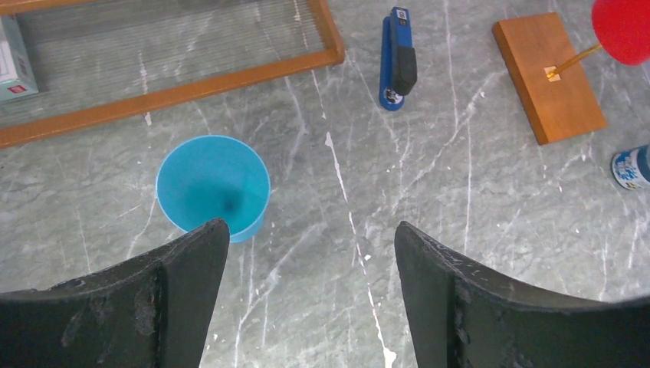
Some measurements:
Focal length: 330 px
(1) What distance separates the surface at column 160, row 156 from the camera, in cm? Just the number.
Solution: 41.1
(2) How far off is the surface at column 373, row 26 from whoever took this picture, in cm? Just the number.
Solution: 50.7
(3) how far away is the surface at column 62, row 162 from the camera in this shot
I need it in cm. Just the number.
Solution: 38.9
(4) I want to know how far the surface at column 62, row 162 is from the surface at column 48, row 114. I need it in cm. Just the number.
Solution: 6.3
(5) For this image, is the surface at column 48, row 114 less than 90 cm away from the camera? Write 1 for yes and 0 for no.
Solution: 1
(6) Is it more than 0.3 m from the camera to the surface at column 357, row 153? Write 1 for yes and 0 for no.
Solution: 1
